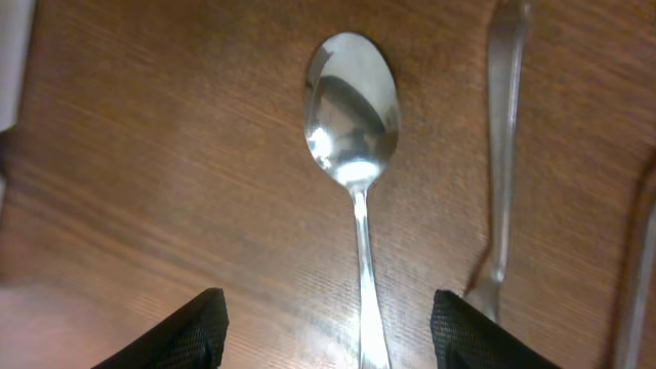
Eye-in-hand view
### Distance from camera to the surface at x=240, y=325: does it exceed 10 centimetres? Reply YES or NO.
YES

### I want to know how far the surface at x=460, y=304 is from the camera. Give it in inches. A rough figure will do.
~3 inches

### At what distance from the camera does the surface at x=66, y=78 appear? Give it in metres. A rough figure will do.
~0.16 metres

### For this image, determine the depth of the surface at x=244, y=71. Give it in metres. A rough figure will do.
~0.15 metres

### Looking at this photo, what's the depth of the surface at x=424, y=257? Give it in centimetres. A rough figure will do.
~17 centimetres

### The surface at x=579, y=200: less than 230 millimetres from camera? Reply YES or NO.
YES

